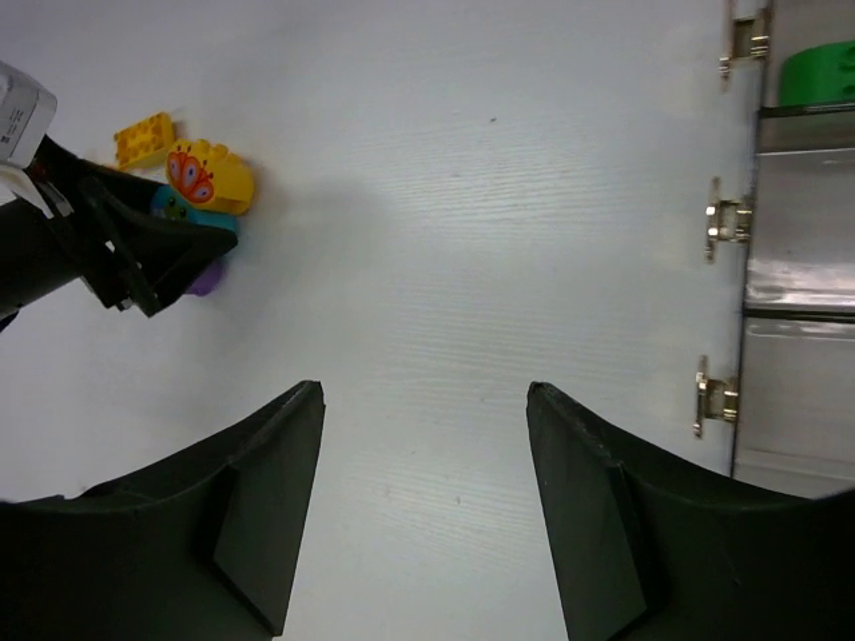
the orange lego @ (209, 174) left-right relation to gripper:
Left
